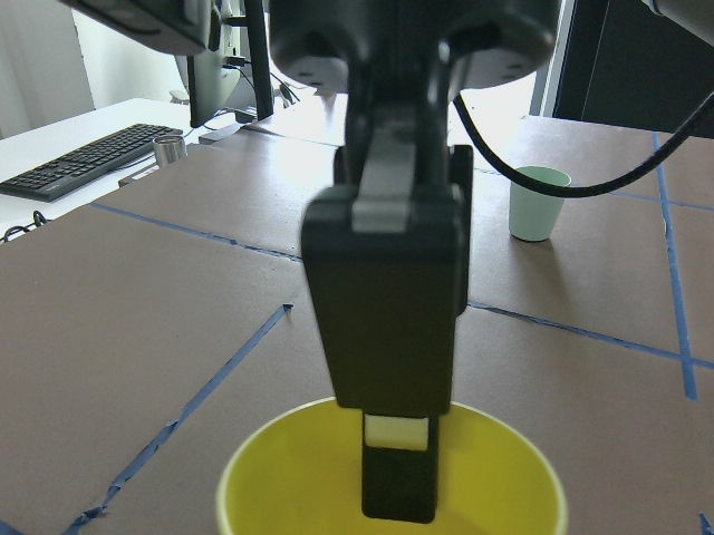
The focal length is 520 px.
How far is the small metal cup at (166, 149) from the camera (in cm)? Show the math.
Real span ≈ 5.7 cm
Opposite edges: (154, 152), (186, 146)
Span in pixels = √((186 − 154)² + (152 − 146)²) = 33 px
Depth = focal length × real span ÷ span in pixels = 520 × 5.7 ÷ 33 = 89.8 cm
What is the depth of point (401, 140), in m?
0.125
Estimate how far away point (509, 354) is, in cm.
50.3
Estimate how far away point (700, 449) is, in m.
0.411
